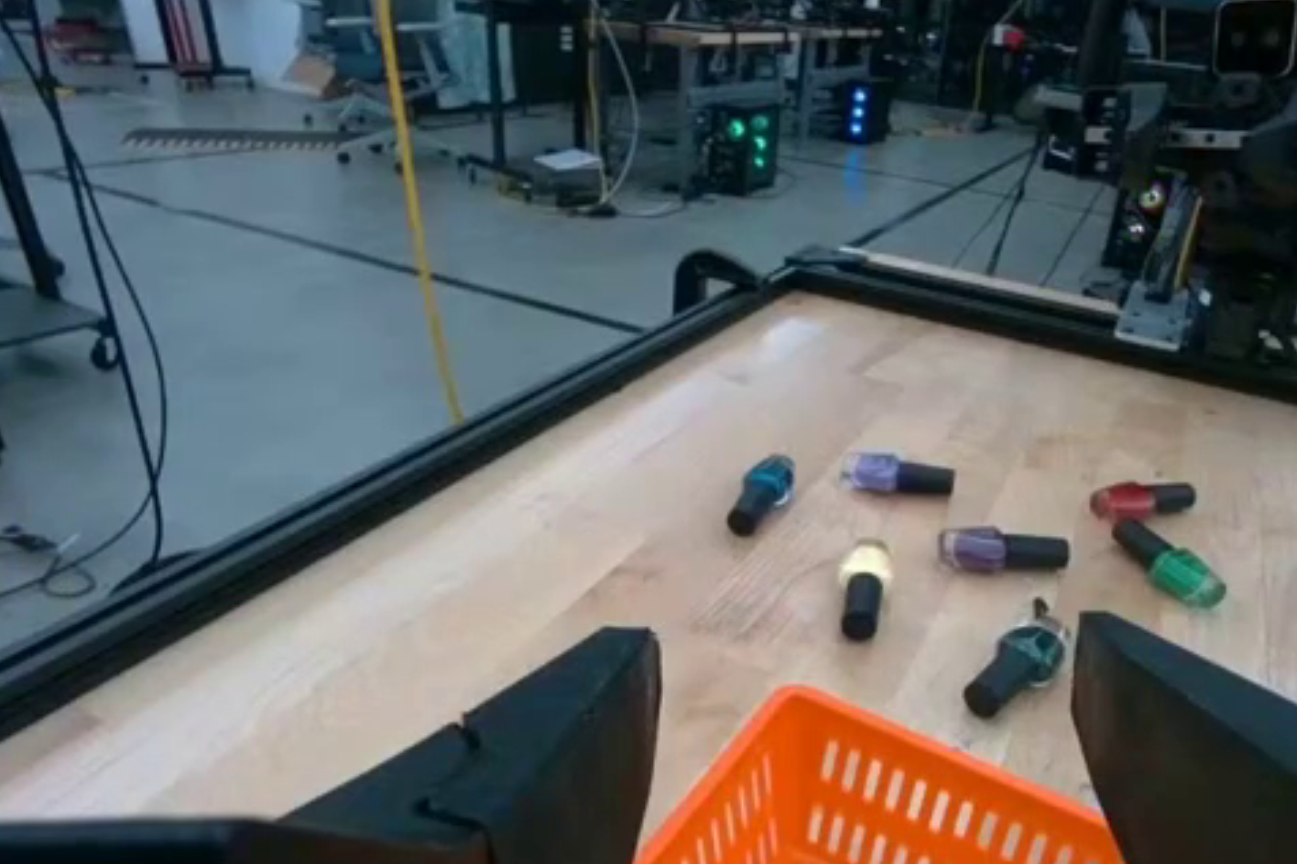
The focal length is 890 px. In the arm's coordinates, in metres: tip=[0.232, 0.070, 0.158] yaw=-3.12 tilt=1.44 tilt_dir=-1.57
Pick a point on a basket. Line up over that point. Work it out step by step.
Basket: pixel (856, 851)
Going straight down, the gripper lands: below the image
Error right in the image ≈ 0.027 m
Error up in the image ≈ 0.101 m
Image right, in the arm's axes = (cos(yaw), sin(yaw)) = (cos(-3.12), sin(-3.12)) = (-1.000, -0.022)
Image up, in the arm's axes = (-sin(yaw), cos(yaw)) = (0.022, -1.000)
Move = error right · image right + error up · image up = 0.027 · (-1.000, -0.022) + 0.101 · (0.022, -1.000) = (-0.025, -0.102) m
Target = tip + move = (0.232, 0.070) + (-0.025, -0.102) = (0.207, -0.032) m
Distance to move = √((-0.025)² + (-0.102)²) = 0.105 m
Lined up before moving (within 0.02 m)? 0.105 ≥ 0.02, so no
